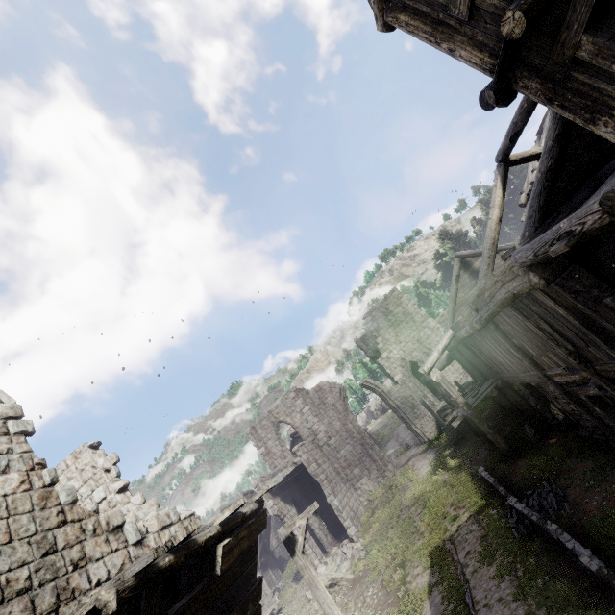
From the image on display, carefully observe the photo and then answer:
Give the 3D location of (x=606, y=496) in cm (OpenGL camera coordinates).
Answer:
(784, -495, -805)

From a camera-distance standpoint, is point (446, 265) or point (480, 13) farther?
point (446, 265)

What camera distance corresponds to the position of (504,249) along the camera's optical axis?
17.6m

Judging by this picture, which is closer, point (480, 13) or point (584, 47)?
point (584, 47)

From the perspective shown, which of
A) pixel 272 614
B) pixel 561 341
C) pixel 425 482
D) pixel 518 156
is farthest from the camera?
pixel 272 614

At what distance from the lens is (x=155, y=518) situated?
25.3 ft

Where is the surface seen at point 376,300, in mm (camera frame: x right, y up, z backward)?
(16576, 1739, -74188)

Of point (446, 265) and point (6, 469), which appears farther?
point (446, 265)

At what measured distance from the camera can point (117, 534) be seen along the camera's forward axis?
21.9 ft

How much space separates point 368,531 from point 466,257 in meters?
18.0

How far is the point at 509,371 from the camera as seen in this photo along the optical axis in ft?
40.4

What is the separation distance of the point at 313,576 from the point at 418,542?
21.7ft

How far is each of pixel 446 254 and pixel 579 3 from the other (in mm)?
63049

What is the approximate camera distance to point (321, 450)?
25188 mm

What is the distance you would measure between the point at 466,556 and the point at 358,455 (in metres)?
15.5

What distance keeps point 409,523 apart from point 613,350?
1318cm

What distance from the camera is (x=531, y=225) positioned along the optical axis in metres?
6.44

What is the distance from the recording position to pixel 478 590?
28.3ft

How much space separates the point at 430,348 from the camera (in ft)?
85.6

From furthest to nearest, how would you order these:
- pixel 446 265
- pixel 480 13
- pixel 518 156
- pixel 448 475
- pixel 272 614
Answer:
pixel 446 265 → pixel 272 614 → pixel 448 475 → pixel 518 156 → pixel 480 13

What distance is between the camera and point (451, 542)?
37.6 feet

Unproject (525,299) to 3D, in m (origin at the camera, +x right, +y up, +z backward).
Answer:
(5.25, 0.20, -7.42)

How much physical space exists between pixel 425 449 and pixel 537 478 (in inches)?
502
